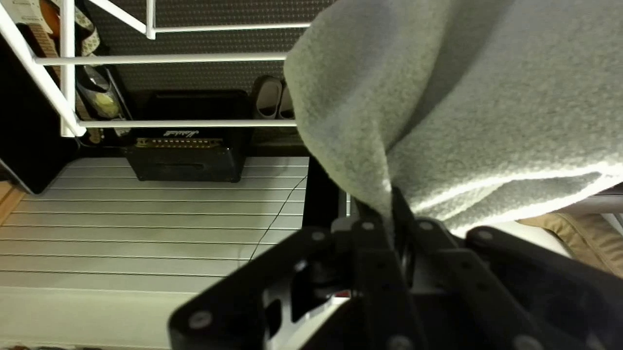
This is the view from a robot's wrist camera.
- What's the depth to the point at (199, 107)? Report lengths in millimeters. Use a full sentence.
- The z-distance from the camera to the point at (199, 107) is 1659 mm.
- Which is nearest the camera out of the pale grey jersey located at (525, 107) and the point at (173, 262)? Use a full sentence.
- Comparing the pale grey jersey located at (525, 107) with the point at (173, 262), the nearer to the camera is the pale grey jersey located at (525, 107).
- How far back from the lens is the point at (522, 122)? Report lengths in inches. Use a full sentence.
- From the lens, the point at (522, 122) is about 5.2 in away.
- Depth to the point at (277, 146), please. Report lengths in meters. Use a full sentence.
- In camera coordinates, the point at (277, 146) has a depth of 1.798 m.
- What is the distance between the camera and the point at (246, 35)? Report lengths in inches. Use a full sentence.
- The distance between the lens and the point at (246, 35) is 58.0 in.
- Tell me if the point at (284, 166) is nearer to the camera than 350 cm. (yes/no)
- yes
